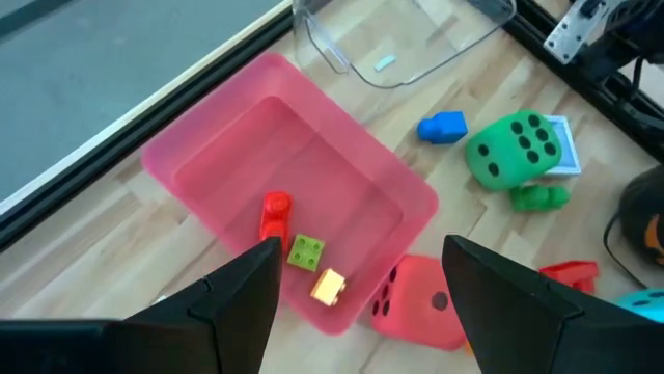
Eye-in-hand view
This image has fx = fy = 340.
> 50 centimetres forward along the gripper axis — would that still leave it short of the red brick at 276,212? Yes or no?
no
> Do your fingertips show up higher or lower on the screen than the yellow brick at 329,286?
higher
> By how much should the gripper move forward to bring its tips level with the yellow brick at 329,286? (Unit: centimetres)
19.4 centimetres
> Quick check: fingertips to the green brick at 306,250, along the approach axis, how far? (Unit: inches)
8.7 inches
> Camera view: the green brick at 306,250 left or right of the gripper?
left
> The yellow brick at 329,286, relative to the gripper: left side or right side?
left
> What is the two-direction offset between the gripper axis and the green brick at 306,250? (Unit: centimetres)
4.1 centimetres to the left, 12.9 centimetres down
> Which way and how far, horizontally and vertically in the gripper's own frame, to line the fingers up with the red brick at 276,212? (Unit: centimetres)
7.1 centimetres to the left, 8.6 centimetres down
